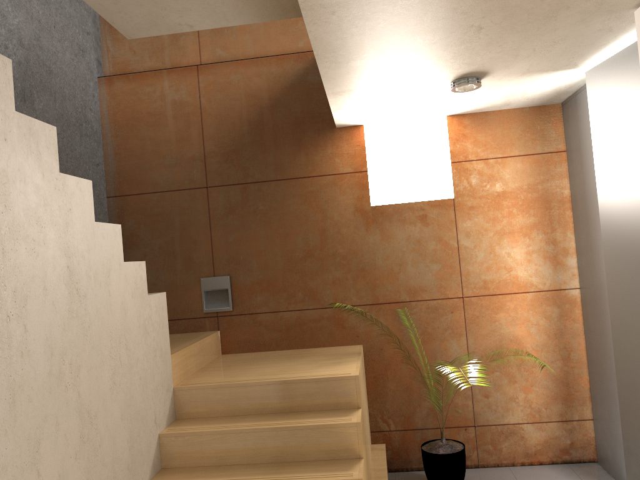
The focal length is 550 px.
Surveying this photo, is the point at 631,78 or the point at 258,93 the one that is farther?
the point at 258,93

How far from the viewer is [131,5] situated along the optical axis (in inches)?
101

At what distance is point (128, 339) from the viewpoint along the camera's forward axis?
2.63 m

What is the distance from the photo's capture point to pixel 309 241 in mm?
4081

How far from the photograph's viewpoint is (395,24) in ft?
7.56

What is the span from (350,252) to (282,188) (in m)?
0.69

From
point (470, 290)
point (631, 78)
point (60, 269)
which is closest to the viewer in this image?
point (60, 269)

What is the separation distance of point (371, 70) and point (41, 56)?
2.17m

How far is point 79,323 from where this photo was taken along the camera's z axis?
222 cm

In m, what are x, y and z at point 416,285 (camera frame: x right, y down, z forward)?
(0.70, 0.33, 4.00)

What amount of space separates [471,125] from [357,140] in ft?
2.71

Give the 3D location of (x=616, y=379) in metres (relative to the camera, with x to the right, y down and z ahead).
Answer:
(1.65, 0.78, 3.08)

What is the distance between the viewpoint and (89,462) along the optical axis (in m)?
2.20

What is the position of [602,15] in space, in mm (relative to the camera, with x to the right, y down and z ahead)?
(1227, -974, 2410)

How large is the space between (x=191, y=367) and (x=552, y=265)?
256cm

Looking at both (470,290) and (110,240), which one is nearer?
(110,240)

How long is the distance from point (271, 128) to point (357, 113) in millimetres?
737

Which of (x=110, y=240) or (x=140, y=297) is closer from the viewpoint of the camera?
(x=110, y=240)

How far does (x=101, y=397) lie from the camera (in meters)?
2.34

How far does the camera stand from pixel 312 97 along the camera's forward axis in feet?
13.5

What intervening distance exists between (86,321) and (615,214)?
105 inches

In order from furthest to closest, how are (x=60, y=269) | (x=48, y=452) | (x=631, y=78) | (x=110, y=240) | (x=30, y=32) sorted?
(x=30, y=32) → (x=631, y=78) → (x=110, y=240) → (x=60, y=269) → (x=48, y=452)

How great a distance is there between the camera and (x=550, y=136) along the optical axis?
12.9 feet
